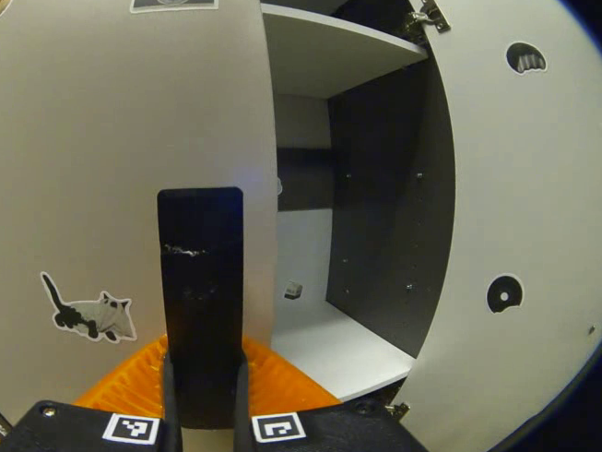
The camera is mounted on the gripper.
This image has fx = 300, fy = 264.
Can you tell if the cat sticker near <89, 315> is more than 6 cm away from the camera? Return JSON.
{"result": true}
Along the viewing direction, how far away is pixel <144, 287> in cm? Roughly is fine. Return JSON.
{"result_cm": 12}
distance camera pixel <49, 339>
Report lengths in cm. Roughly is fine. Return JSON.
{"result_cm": 11}
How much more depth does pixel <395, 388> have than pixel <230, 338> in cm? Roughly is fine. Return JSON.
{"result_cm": 27}
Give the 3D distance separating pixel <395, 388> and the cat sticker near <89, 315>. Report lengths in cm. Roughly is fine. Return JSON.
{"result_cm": 43}
